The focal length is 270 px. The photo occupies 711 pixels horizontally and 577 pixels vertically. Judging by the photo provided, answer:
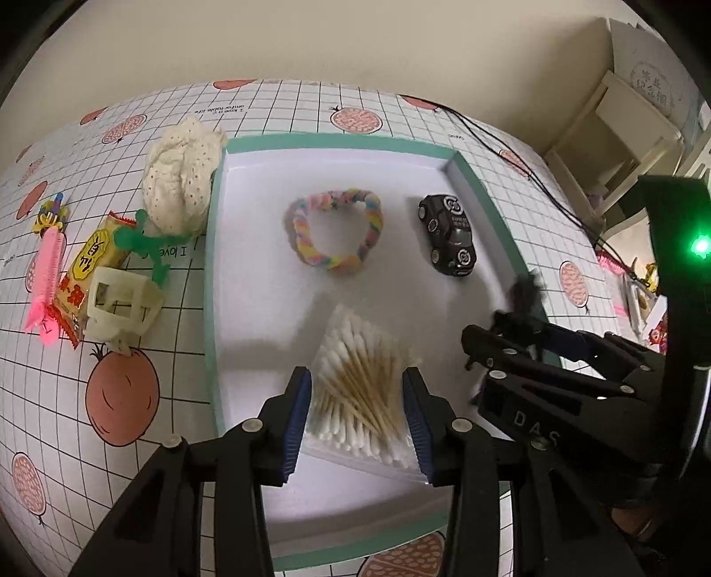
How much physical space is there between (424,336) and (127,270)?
22.0 cm

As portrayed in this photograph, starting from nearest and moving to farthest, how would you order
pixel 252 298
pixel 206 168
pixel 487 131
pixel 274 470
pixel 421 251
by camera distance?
pixel 274 470 → pixel 206 168 → pixel 252 298 → pixel 421 251 → pixel 487 131

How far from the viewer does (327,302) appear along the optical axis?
6.71 inches

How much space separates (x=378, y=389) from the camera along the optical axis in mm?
133

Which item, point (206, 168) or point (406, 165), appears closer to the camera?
point (206, 168)

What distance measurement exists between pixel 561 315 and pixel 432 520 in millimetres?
227

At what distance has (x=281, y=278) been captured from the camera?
0.171 m

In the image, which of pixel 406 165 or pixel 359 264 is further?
pixel 406 165

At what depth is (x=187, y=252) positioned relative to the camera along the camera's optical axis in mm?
165

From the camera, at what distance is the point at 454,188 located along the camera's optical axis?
24.7 centimetres

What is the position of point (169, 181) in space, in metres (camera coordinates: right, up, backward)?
(-0.131, 0.087, -0.146)

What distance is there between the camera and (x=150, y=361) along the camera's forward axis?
0.433 ft

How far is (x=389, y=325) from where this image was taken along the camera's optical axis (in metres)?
0.172

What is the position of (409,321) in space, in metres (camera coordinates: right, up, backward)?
(0.037, -0.011, -0.176)

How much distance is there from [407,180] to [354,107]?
157 millimetres

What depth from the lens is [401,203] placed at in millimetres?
218

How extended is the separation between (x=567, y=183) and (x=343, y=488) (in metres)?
0.575
